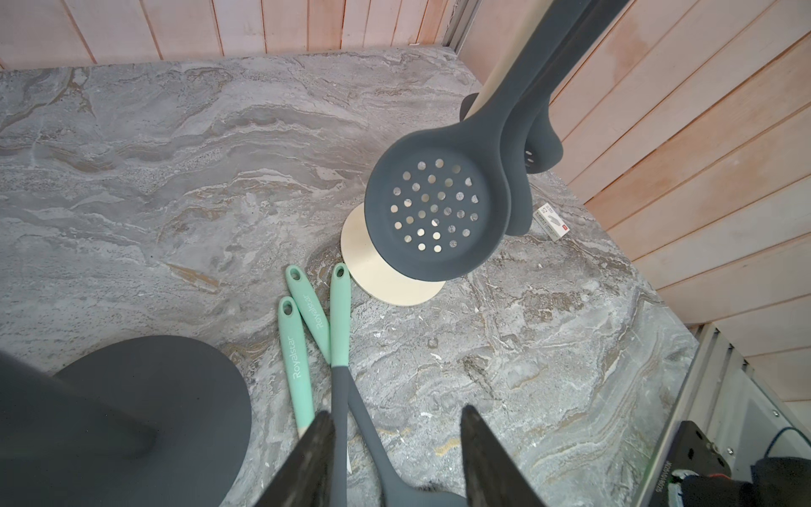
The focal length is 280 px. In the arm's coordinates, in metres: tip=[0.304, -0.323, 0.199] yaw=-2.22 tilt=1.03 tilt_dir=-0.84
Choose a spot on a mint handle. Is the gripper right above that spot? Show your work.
Mint handle: pixel (300, 286)
Going straight down, the gripper lands at: (332, 431)
Gap right in the picture ≈ -0.048 m
Gap up in the picture ≈ 0.116 m
Picture right, in the arm's axes = (cos(yaw), sin(yaw)) = (cos(-2.22), sin(-2.22)) = (-0.605, -0.797)
Picture up, in the arm's axes = (-sin(yaw), cos(yaw)) = (0.797, -0.605)
Move = gap right · picture right + gap up · picture up = -0.048 · (-0.605, -0.797) + 0.116 · (0.797, -0.605) = (0.121, -0.032) m
Target = tip + move = (0.304, -0.323) + (0.121, -0.032) = (0.425, -0.355) m
Length of the move = √(0.121² + (-0.032)²) = 0.125 m
Lined up (within 0.02 m)? 0.125 ≥ 0.02, so no
